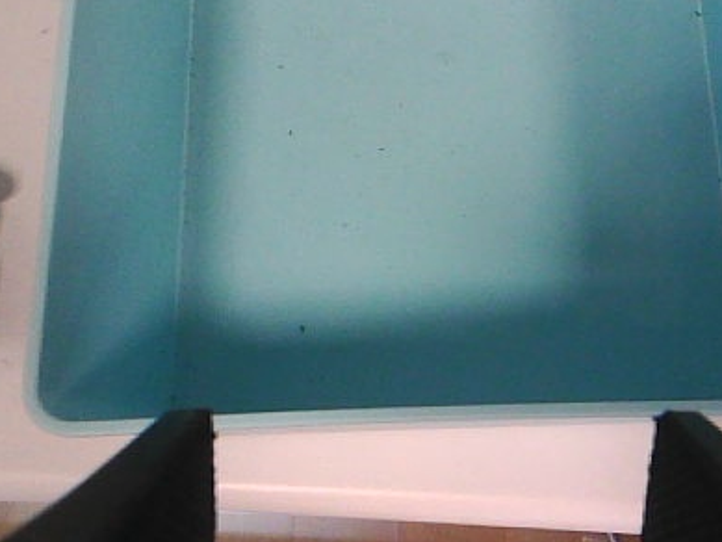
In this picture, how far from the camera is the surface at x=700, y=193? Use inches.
Roughly 13.8 inches.

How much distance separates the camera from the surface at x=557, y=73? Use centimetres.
Roughly 36.9 centimetres.

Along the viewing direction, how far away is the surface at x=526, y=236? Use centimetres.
Roughly 35.2 centimetres.

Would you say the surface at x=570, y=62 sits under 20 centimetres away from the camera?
Nope.

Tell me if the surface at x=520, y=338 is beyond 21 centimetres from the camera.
Yep.

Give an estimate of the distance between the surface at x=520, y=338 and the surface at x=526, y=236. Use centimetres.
Roughly 4.0 centimetres.

